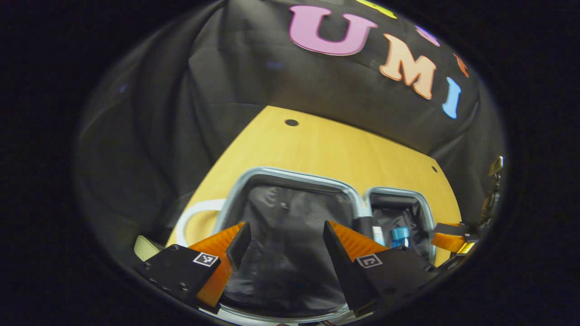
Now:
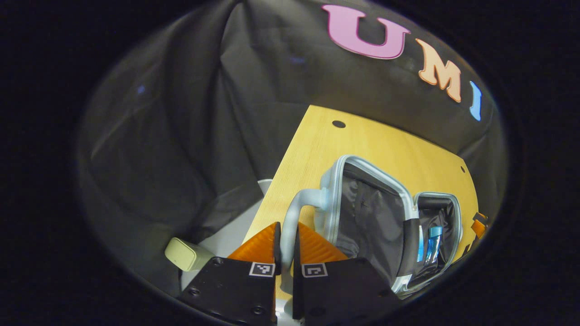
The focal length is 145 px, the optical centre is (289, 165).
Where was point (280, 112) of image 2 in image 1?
[238, 113]
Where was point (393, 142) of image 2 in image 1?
[351, 140]
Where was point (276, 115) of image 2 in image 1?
[235, 116]
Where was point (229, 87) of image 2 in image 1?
[192, 88]
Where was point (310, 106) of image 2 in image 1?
[266, 106]
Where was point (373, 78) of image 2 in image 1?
[330, 77]
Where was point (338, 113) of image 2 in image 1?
[294, 113]
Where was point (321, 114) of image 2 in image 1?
[274, 115]
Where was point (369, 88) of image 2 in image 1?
[326, 87]
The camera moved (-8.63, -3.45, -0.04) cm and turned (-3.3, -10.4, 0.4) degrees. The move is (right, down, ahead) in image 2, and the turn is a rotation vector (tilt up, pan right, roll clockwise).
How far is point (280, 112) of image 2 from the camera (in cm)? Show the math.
Same point in image 1: (238, 113)
Lens distortion: too large to triangulate
Depth by eye ≈ 63.0 cm
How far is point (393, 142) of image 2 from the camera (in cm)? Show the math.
Same point in image 1: (351, 140)
Lens distortion: too large to triangulate
Depth by eye ≈ 45.9 cm
